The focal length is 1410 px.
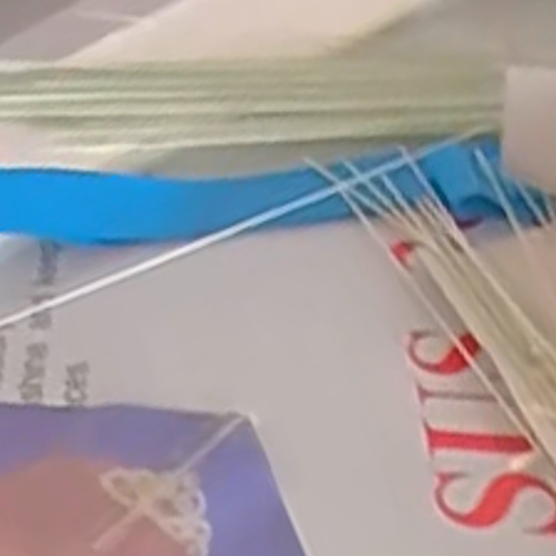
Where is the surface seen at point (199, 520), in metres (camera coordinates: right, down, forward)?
(-0.029, 0.091, 0.533)

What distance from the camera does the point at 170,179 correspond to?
0.695m

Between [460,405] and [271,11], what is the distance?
0.305 metres

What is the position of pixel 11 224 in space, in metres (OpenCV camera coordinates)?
(-0.126, -0.025, 0.663)

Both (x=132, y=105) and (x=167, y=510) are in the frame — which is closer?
(x=167, y=510)

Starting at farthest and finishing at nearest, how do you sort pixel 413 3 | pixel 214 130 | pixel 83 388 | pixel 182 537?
pixel 413 3
pixel 214 130
pixel 83 388
pixel 182 537

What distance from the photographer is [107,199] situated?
68.2cm

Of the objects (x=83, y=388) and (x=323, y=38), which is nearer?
(x=83, y=388)

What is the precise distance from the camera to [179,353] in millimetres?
601

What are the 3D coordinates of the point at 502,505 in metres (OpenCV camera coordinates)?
(0.084, 0.085, 0.536)

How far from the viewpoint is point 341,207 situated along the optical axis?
67.1 cm

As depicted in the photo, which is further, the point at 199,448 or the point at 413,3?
the point at 413,3

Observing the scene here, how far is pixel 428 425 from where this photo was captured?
0.569 meters

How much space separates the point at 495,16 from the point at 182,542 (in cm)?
40.5

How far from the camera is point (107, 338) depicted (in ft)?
2.024

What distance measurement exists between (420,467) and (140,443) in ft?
0.365

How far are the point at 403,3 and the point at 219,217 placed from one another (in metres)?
0.211

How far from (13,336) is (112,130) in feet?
0.459

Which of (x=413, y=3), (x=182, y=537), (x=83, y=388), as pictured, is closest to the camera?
(x=182, y=537)

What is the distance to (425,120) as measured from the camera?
0.715 m

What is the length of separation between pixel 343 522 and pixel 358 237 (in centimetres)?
16.7

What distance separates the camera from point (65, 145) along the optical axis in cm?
70.1

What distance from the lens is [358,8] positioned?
80.0 cm
